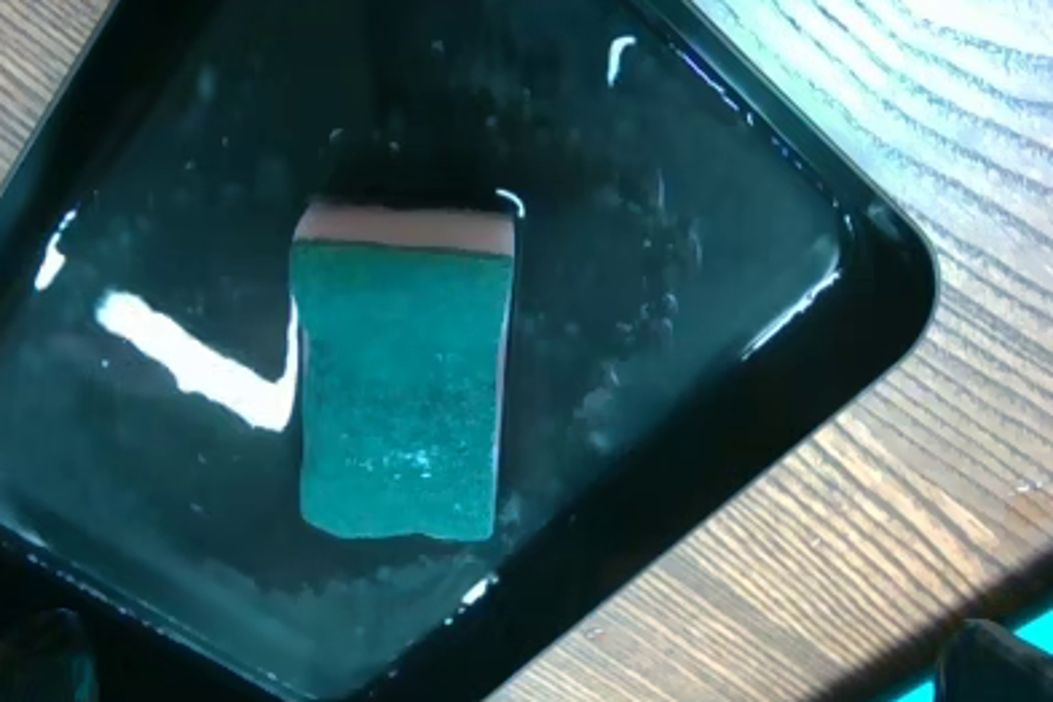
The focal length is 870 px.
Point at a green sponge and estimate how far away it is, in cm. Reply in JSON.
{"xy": [400, 271], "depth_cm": 21.1}
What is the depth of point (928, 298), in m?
0.23
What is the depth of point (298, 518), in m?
0.28
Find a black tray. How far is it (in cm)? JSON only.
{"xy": [395, 38], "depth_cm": 21.3}
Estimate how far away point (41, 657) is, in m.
0.09
